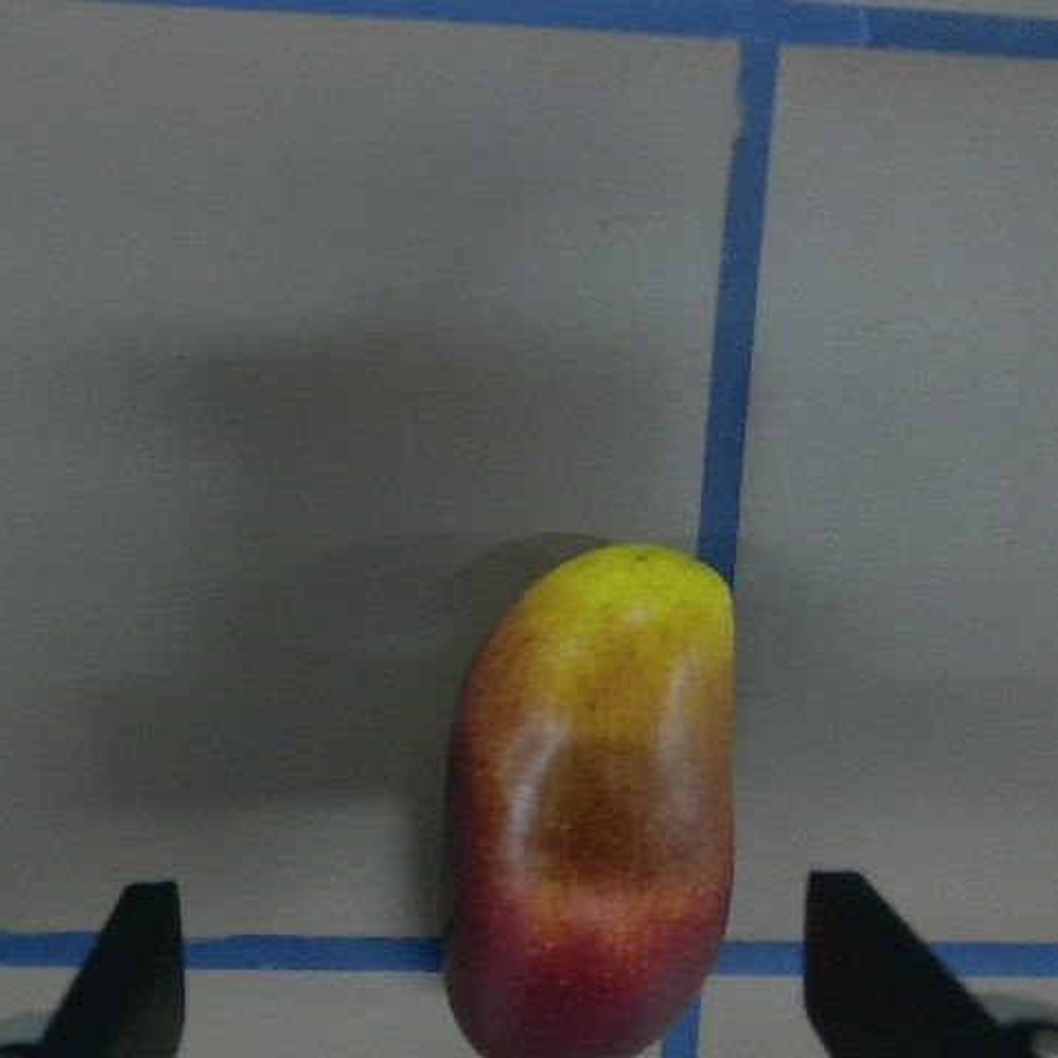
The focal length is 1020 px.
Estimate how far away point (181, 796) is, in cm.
25.1
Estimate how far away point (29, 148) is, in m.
0.233
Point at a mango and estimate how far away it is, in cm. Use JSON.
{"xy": [589, 783], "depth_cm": 21.9}
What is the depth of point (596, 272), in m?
0.244
